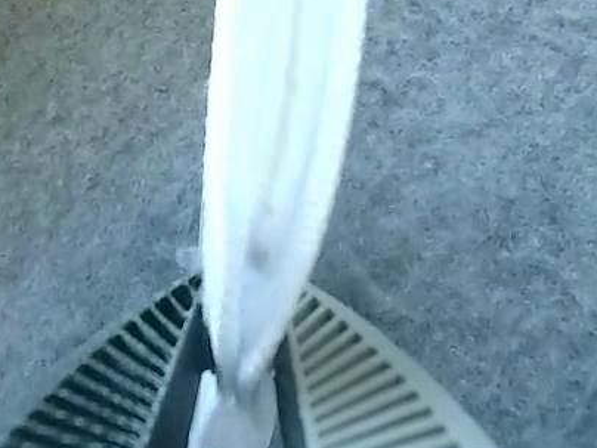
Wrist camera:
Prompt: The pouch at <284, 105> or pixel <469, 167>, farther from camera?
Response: pixel <469, 167>

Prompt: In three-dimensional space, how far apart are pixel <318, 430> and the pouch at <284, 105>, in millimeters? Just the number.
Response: 43

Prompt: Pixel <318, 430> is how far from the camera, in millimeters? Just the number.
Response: 88

